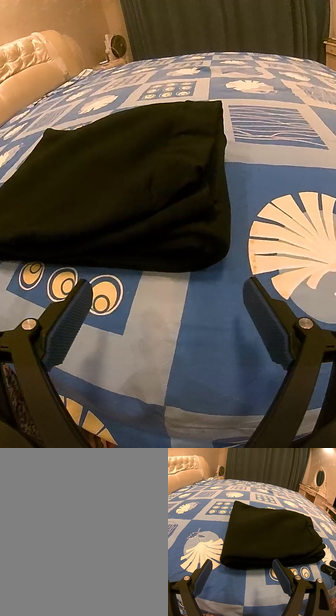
Between the spot at (x=252, y=593) and the bed located at (x=171, y=521), the more distant from the lens is the bed located at (x=171, y=521).
Measured from the camera, the spot at (x=303, y=495) is 92 in away.
From the bed located at (x=171, y=521) to the spot at (x=190, y=597) it is 15 in.
